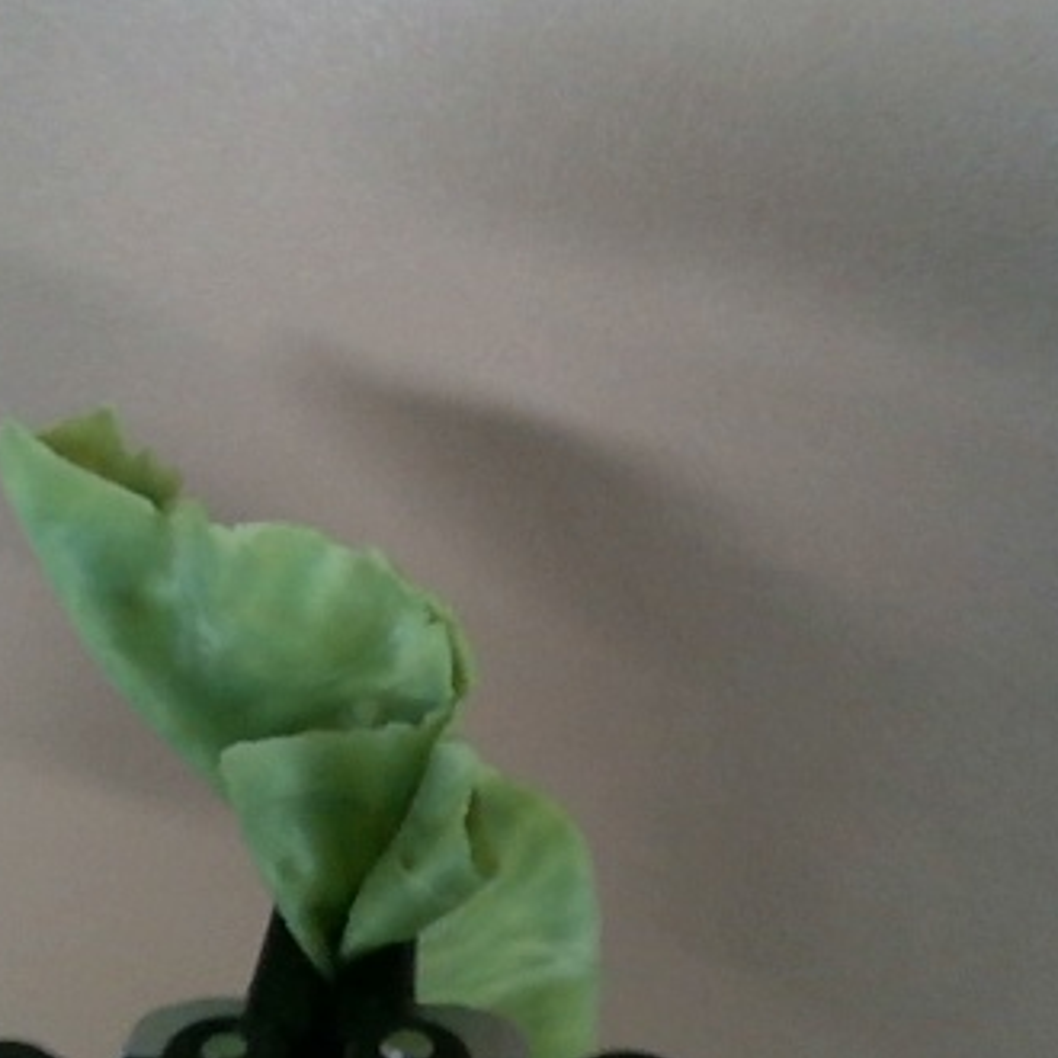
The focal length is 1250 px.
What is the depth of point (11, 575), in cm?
25.9
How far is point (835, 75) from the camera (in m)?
0.20
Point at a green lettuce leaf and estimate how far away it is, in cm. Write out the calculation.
Position in the image: (302, 674)
Edge pixels: (223, 791), (457, 623)
Span in the image = √((457 − 223)² + (791 − 623)²) = 288 px
Physical span ≈ 3.5 cm
Distance = focal length × physical span / span in the image = 1250 × 3.5 / 288 = 15.2 cm
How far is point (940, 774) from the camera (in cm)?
24.7
